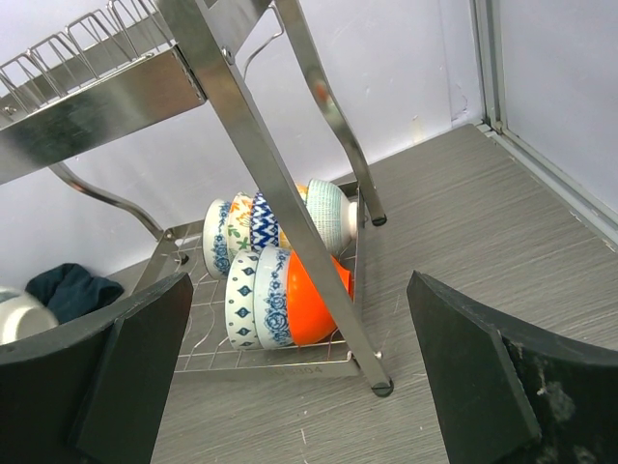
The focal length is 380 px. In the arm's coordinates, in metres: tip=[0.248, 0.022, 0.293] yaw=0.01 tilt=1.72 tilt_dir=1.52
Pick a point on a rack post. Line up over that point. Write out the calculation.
Rack post: pixel (189, 21)
Going straight down, the gripper lands: below the picture
Offset right in the picture ≈ -0.016 m
Offset up in the picture ≈ 0.090 m
Picture right, in the arm's axes = (cos(yaw), sin(yaw)) = (cos(0.01), sin(0.01)) = (1.000, 0.010)
Picture up, in the arm's axes = (-sin(yaw), cos(yaw)) = (-0.010, 1.000)
Move = offset right × picture right + offset up × picture up = -0.016 × (1.000, 0.010) + 0.090 × (-0.010, 1.000) = (-0.017, 0.090) m
Target = tip + move = (0.248, 0.022) + (-0.017, 0.090) = (0.231, 0.112) m
Length of the move = √((-0.017)² + 0.090²) = 0.092 m
Already lined up (within 0.02 m)? 0.092 ≥ 0.02, so no
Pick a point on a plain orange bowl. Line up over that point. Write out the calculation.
Plain orange bowl: pixel (312, 324)
Going straight down, the gripper lands: below the picture
Offset right in the picture ≈ -0.071 m
Offset up in the picture ≈ 0.126 m
Picture right, in the arm's axes = (cos(yaw), sin(yaw)) = (cos(0.01), sin(0.01)) = (1.000, 0.010)
Picture up, in the arm's axes = (-sin(yaw), cos(yaw)) = (-0.010, 1.000)
Move = offset right × picture right + offset up × picture up = -0.071 × (1.000, 0.010) + 0.126 × (-0.010, 1.000) = (-0.072, 0.125) m
Target = tip + move = (0.248, 0.022) + (-0.072, 0.125) = (0.176, 0.147) m
Length of the move = √((-0.072)² + 0.125²) = 0.144 m
Already lined up (within 0.02 m)? 0.144 ≥ 0.02, so no
